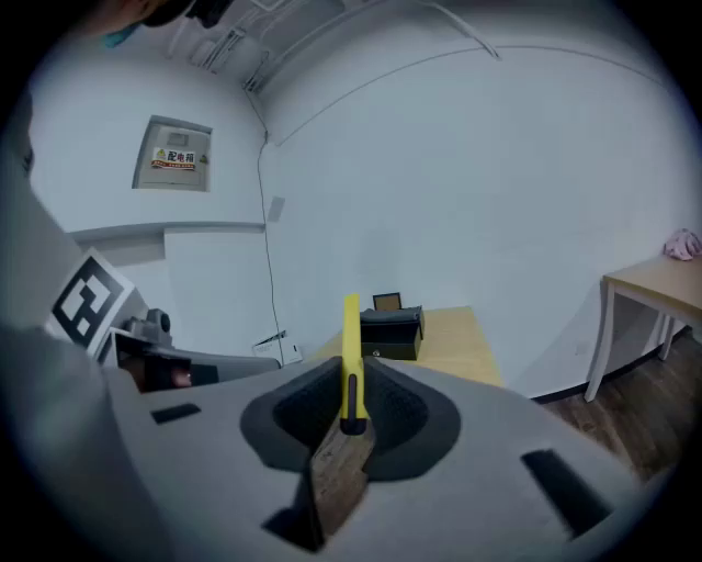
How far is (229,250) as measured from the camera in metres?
0.893

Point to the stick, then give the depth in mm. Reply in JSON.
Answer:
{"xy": [351, 363], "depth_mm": 107}

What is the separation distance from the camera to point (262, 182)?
3.438 ft

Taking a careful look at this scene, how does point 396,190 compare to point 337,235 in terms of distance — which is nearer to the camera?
point 396,190

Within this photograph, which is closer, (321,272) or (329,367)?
(329,367)

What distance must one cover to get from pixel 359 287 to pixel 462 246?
1.861ft

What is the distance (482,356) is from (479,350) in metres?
0.028

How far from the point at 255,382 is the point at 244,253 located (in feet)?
3.777

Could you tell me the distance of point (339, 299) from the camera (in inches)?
39.88

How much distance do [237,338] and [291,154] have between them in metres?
1.322

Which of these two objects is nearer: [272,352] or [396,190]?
[396,190]

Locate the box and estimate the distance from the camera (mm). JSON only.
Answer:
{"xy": [392, 334], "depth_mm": 579}

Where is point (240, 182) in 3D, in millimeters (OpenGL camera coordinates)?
(-770, 660, -925)

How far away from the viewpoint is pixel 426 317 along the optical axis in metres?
0.705

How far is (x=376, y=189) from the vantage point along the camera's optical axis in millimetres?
797

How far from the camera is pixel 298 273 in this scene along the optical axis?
1.135m

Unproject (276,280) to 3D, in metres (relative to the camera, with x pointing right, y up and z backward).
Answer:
(-0.559, -0.017, -1.169)

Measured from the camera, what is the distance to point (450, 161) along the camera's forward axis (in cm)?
60.8

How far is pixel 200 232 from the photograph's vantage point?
2.429 ft
